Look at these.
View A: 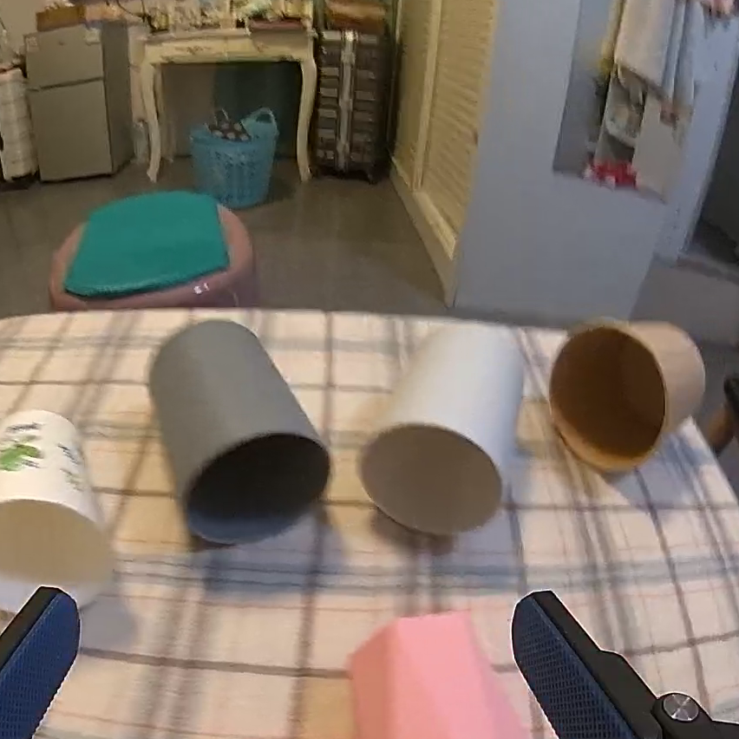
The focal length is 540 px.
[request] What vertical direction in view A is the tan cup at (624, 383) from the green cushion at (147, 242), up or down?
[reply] down
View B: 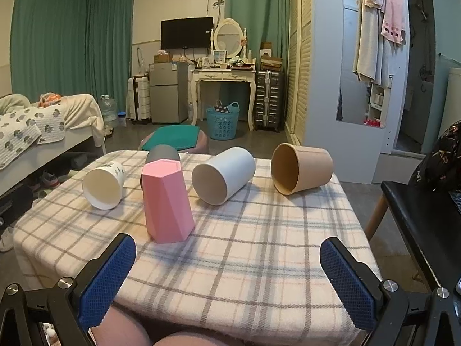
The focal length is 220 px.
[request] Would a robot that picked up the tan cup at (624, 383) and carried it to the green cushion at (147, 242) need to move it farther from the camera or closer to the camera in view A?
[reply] farther
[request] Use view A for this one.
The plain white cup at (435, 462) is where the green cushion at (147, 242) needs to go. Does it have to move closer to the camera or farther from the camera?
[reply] closer
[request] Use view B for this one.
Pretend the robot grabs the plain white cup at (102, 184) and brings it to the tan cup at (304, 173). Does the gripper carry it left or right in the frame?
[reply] right
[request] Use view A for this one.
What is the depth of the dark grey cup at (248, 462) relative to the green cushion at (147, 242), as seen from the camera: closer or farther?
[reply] closer
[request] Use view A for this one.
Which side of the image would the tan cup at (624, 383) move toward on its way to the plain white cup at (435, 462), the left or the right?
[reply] left
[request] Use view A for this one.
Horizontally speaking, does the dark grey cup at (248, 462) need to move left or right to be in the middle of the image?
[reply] right
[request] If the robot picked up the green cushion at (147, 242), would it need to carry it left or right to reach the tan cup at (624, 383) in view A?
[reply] right
